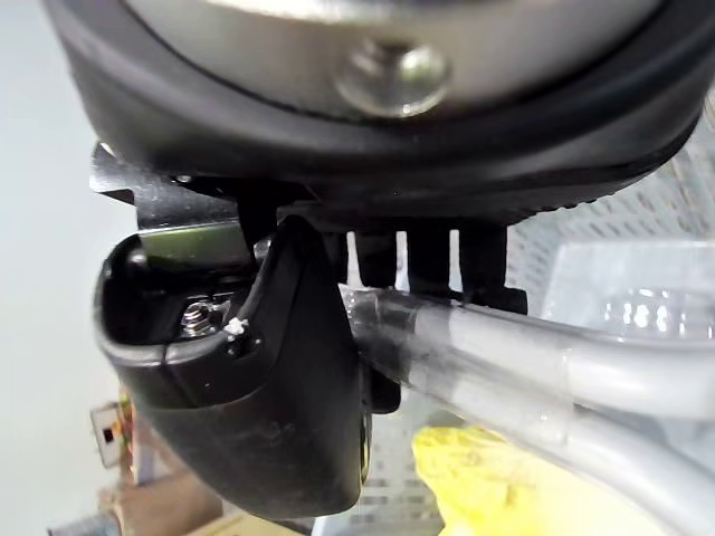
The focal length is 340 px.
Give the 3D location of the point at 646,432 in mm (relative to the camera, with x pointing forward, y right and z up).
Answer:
(68, 58, -33)

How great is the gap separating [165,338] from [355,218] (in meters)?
0.048

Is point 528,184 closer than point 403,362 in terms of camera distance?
Yes

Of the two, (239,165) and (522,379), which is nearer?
(239,165)

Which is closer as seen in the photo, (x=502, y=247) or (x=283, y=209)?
(x=283, y=209)

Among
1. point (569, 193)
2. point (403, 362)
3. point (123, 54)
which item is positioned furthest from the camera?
point (403, 362)

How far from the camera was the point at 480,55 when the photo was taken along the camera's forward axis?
43 millimetres

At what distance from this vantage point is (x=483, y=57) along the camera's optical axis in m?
0.043

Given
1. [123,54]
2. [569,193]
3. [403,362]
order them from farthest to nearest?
[403,362]
[569,193]
[123,54]

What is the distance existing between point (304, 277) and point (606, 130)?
56mm

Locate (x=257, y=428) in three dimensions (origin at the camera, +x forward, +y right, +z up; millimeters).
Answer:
(59, -19, -27)

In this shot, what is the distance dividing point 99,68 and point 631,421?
0.108 m

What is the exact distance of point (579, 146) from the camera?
2.12 inches

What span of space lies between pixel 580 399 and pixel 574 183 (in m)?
0.042

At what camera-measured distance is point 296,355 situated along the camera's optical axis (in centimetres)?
6.1

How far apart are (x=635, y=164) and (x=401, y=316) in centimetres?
6.2

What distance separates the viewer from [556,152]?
0.054m

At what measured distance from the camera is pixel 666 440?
3.01 inches

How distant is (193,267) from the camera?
0.063 m

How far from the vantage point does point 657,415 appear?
0.198ft

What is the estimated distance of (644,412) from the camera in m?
0.061

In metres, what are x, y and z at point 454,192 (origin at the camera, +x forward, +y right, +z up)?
(0.063, 0.017, 0.015)
